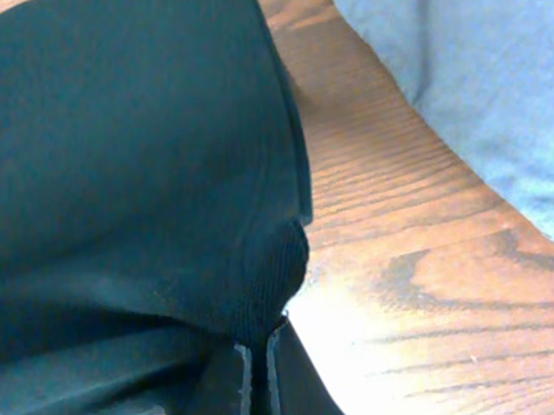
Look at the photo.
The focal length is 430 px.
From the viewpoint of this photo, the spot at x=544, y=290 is 0.29 m away.
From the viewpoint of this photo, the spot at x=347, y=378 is 0.30 m away.
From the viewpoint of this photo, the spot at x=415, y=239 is 0.30 m away.
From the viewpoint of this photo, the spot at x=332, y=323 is 0.30 m away.
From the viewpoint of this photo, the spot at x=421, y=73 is 0.30 m away.
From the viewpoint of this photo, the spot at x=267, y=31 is 0.32 m away.
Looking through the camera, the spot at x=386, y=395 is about 0.29 m away.
